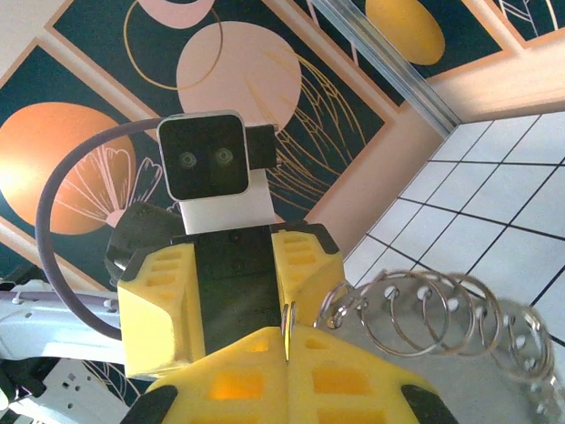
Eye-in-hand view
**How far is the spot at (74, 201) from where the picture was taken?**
71.4 cm.

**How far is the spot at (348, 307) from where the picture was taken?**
13.1 cm.

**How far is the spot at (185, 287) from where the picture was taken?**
12.3 cm.

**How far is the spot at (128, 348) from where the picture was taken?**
12.1 cm.

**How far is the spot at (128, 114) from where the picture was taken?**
70.6 cm.

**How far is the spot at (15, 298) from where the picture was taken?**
33.0 cm.

